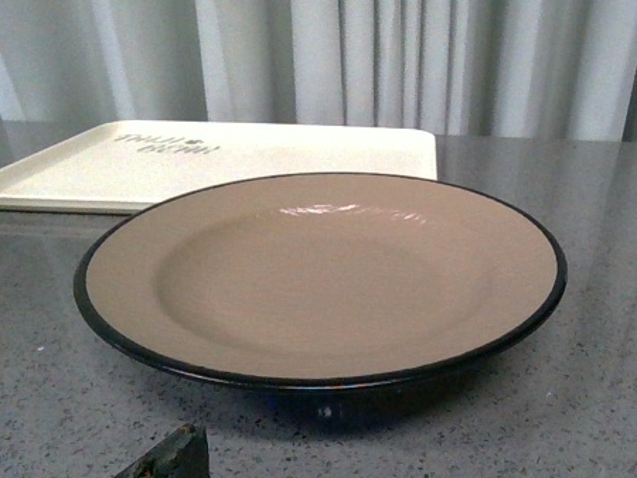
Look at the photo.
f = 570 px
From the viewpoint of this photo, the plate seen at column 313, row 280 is 30.7 cm away.
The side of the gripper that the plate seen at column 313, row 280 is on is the left.
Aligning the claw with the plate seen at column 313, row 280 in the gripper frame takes 4.4 cm left and 6.7 cm down.
